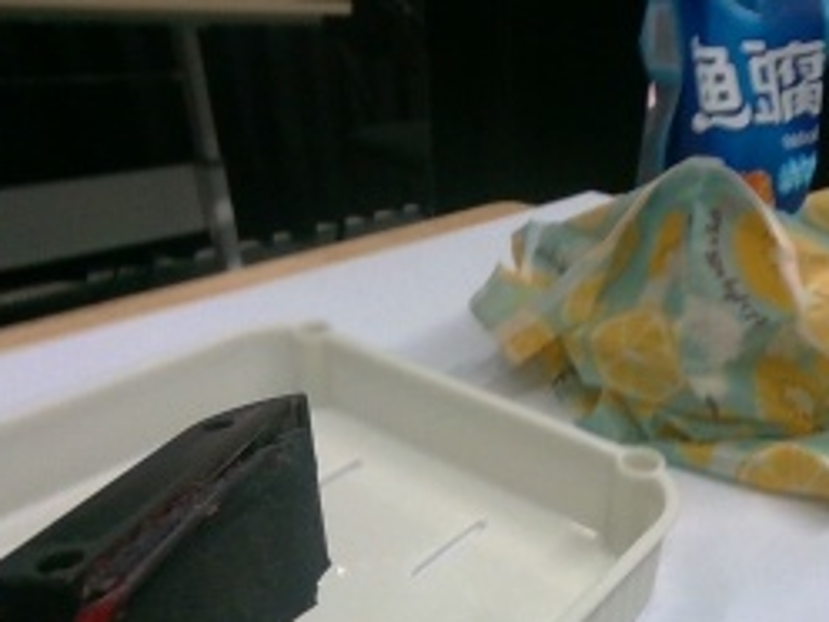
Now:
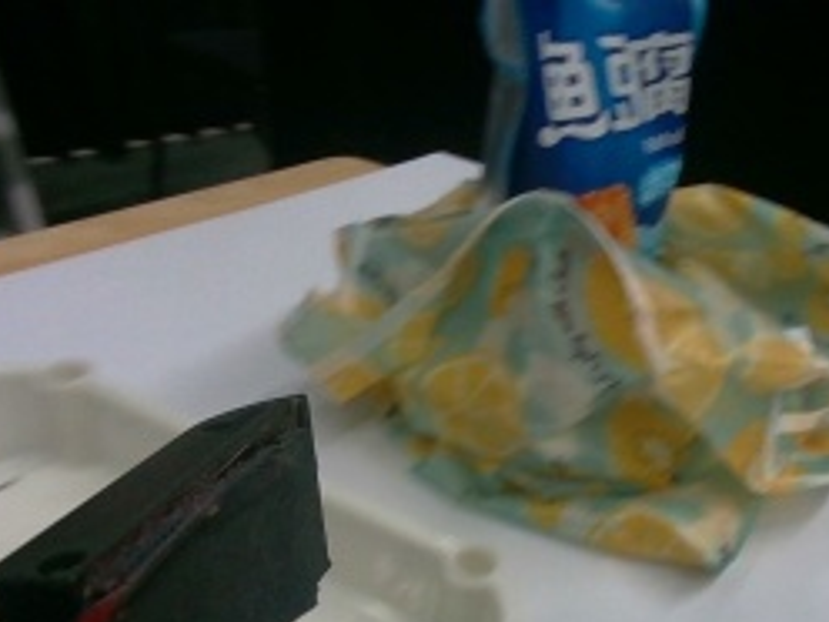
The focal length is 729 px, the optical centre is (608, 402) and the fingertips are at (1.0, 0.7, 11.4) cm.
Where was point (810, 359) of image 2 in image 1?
out of view
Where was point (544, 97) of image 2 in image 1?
[696, 90]
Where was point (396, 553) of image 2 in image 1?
[570, 460]
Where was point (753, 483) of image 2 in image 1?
out of view
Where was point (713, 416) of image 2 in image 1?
out of view
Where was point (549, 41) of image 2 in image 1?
[700, 45]
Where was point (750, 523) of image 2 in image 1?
out of view
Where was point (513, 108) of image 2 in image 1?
[668, 105]
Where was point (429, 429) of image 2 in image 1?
[595, 382]
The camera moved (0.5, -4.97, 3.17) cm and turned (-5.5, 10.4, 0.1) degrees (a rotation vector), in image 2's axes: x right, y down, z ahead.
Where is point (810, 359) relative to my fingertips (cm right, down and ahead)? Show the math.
Same point in image 1: out of view, so can't triangulate
Estimated depth ≈ 25.3 cm
Right of the camera = (x - centre x) * depth / focal length = (810 - 608) * 25.3 / 729 = 7.0 cm
Down from the camera = (y - centre y) * depth / focal length = (359 - 402) * 25.3 / 729 = -1.5 cm
Offset = (right, down, depth) - fingertips = (7.0, -1.5, 25.3) - (1.0, 0.7, 11.4) = (6.0, -2.2, 13.9) cm
Would the fingertips close on that exact spot? no
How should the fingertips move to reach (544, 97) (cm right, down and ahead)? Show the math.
Same point in image 1: (696, 90)
Lens distortion: small
Without the rotation = (696, 90) rotated by (5.5, -10.4, -0.1) degrees = (563, 5)
Shift in y = 5 - 97 = -92 px
Pixels from centre = 5 - 402 = -397 px
Depth = (focal length * move down - pixels from centre * move ahead) / shift = (729 * (-4.97) - (-397) * 3.17) / (-92) = (-3623.13 - (-1258.49)) / (-92) = -2364.64 / (-92) = 25.7 cm
Right of the camera = (x - centre x) * depth / focal length = (544 - 608) * 25.7 / 729 = -2.3 cm
Down from the camera = (y - centre y) * depth / focal length = (97 - 402) * 25.7 / 729 = -10.8 cm
Offset = (right, down, depth) - fingertips = (-2.3, -10.8, 25.7) - (1.0, 0.7, 11.4) = (-3.3, -11.5, 14.3) cm
Would the fingertips close on that exact spot? no
